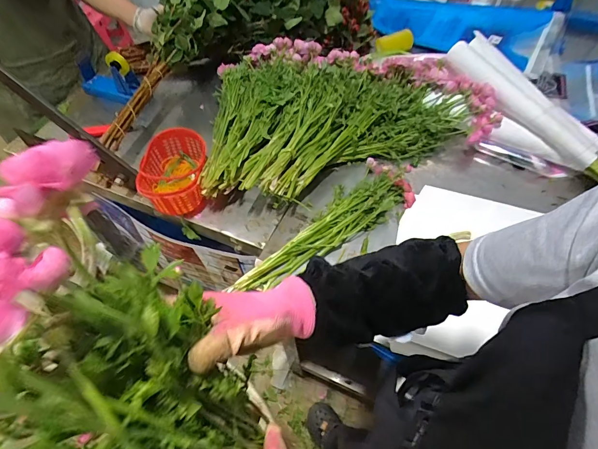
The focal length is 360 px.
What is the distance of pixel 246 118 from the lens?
2.905 feet

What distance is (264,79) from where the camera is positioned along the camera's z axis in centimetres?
102.7

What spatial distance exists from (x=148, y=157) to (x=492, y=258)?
0.781 meters

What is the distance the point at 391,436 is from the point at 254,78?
3.073ft

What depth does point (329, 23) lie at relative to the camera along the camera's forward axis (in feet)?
3.911

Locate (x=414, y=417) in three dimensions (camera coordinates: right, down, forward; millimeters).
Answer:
(144, 241, 455)

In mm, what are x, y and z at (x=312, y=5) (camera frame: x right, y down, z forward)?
(44, -717, 1195)

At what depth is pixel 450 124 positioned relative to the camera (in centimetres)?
90.3

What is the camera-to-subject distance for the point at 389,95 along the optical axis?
94.6cm

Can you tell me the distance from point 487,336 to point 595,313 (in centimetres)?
40.6

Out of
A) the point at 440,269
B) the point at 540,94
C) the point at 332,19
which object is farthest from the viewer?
the point at 332,19

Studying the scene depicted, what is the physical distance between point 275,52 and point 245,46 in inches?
4.88

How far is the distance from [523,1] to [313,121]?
1.187 meters

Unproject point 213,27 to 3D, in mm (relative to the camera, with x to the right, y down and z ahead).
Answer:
(-260, -601, 1112)

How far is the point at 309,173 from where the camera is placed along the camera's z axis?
84.3 centimetres

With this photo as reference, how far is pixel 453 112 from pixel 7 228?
3.161 feet

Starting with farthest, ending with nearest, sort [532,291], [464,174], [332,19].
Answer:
[332,19], [464,174], [532,291]

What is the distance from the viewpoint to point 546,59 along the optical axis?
3.718 feet

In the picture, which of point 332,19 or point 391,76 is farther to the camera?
point 332,19

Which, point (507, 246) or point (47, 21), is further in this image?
point (47, 21)

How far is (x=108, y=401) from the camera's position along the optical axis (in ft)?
0.690

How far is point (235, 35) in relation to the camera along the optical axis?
117.5cm
